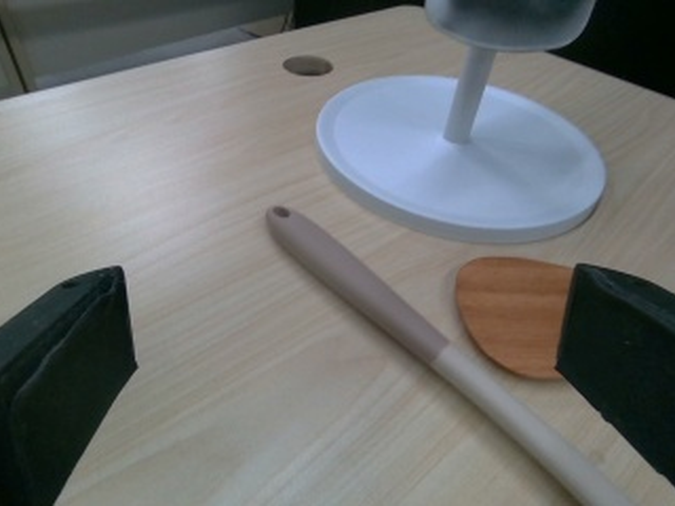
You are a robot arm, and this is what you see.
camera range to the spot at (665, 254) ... 11.5 in
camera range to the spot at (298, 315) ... 9.1 in
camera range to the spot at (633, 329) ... 3.1 in
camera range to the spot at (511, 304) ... 9.5 in
